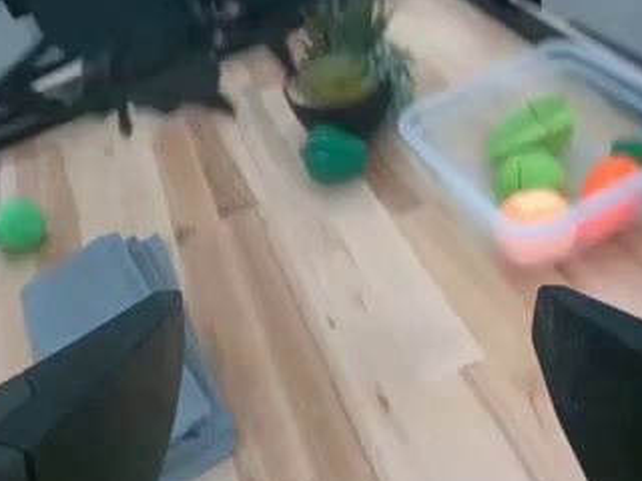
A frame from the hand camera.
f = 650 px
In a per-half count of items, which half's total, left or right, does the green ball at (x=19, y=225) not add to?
right
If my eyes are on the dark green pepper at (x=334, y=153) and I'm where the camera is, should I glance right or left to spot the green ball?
left
